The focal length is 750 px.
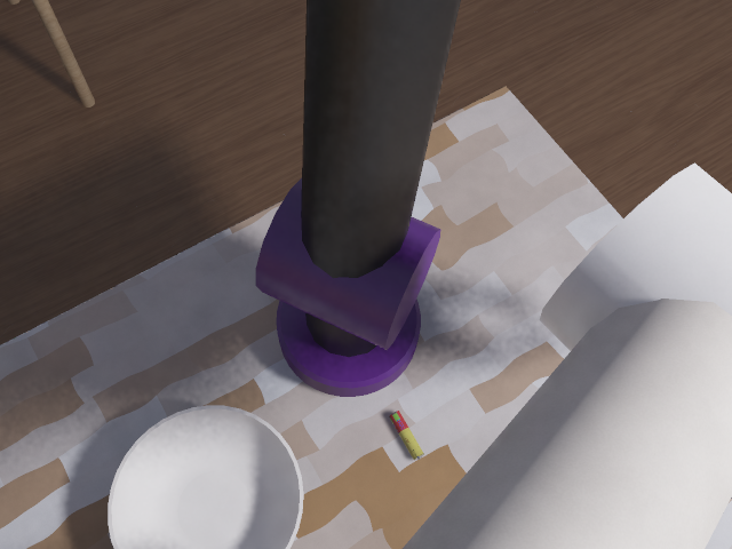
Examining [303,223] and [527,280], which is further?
[527,280]

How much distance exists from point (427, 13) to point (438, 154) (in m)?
0.45

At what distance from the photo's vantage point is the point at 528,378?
68.8cm

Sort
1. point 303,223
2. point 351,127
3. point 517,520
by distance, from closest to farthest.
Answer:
point 517,520
point 351,127
point 303,223

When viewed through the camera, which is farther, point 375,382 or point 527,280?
point 527,280

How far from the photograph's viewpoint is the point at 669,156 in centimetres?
167.2

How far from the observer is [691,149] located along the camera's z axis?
1.68m

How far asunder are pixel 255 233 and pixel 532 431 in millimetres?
519

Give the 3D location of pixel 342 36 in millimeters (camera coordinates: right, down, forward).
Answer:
(-11, -113, 355)

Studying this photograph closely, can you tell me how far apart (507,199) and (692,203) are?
455 mm

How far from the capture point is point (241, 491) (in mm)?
634

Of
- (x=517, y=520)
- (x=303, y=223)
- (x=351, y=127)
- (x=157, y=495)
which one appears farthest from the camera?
(x=157, y=495)

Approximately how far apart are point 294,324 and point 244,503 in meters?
0.16

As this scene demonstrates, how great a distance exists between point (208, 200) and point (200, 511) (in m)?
1.05

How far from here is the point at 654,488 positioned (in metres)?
0.24

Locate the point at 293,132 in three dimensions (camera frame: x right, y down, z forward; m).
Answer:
(-0.162, -0.318, 1.673)

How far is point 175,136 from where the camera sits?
1659 mm

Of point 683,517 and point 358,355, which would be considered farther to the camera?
point 358,355

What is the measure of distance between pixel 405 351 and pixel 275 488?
160 millimetres

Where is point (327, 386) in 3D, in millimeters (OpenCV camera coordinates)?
(-33, 97, 650)

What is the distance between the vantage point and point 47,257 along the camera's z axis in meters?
1.52

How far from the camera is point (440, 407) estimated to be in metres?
0.67

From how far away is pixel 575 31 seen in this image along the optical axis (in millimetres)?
1823
